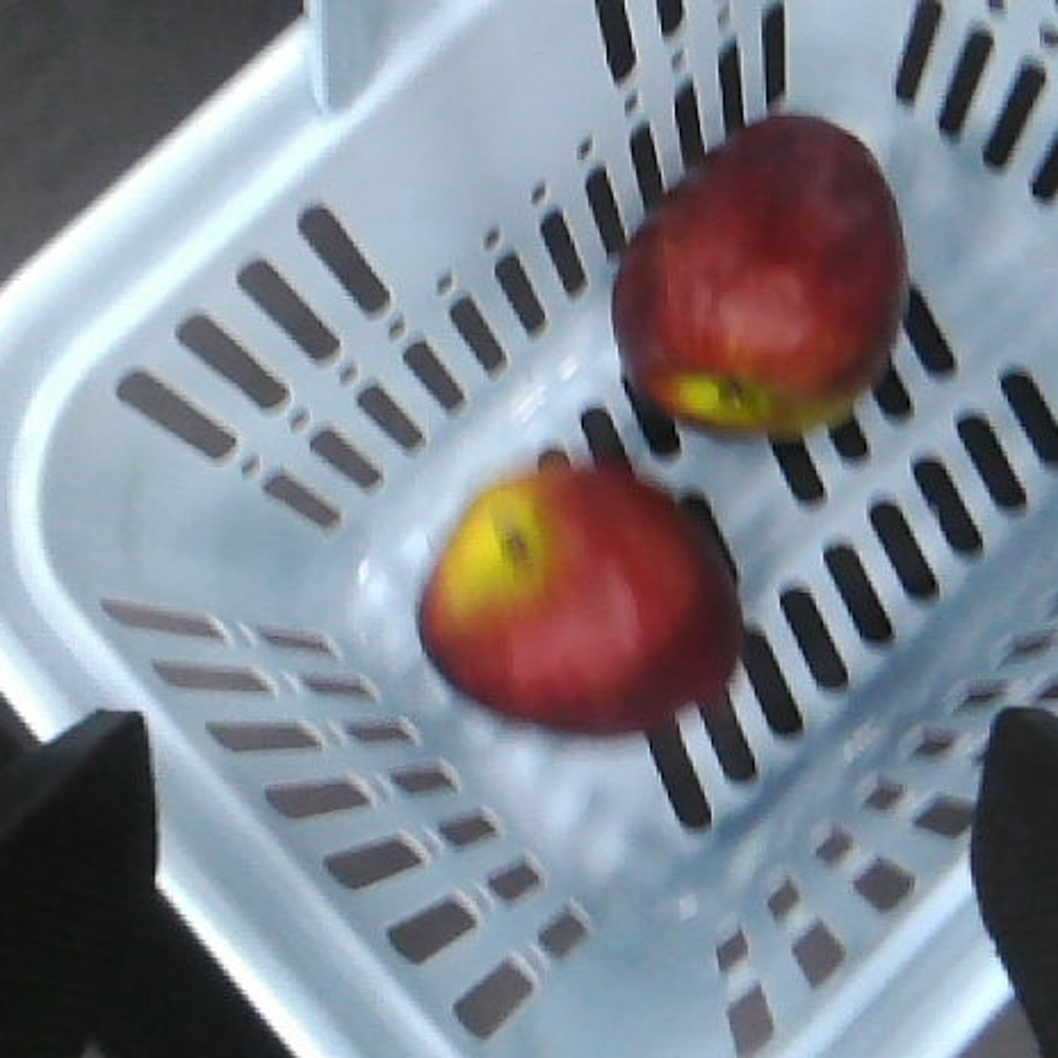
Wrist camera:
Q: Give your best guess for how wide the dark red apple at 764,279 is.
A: Approximately 7.2 cm
